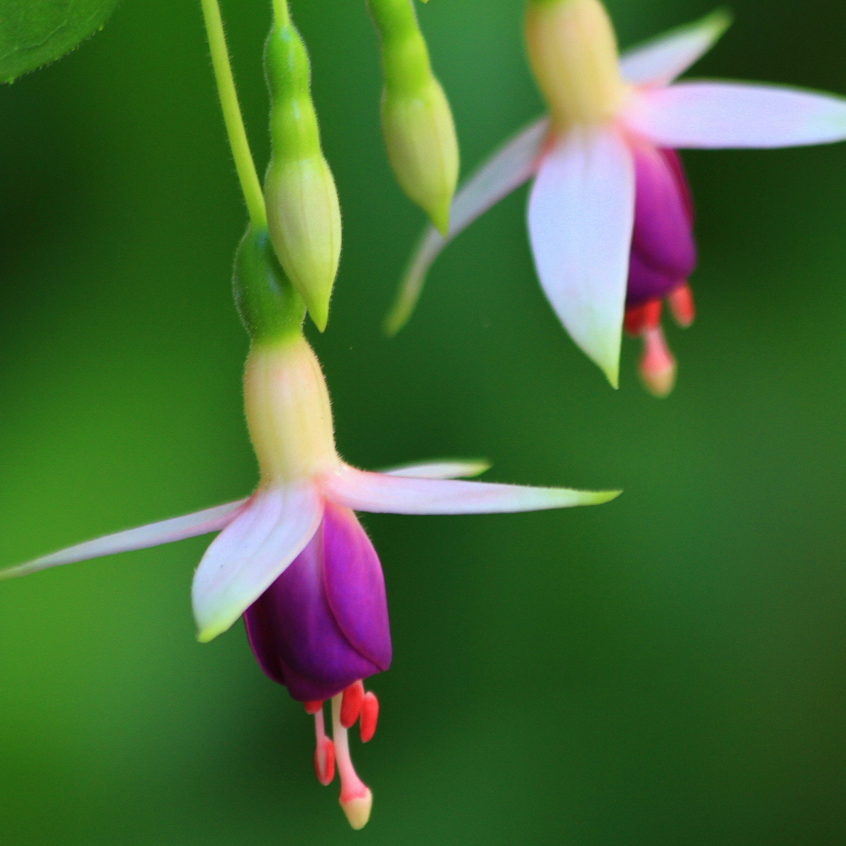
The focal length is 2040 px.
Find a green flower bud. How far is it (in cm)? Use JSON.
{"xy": [300, 177], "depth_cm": 14.6}
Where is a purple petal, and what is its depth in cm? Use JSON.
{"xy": [319, 609], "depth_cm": 14.9}
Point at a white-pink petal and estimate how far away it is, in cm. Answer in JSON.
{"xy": [757, 115], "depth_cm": 16.8}
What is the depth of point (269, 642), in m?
0.150
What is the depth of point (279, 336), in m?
0.160
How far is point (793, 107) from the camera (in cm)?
16.6
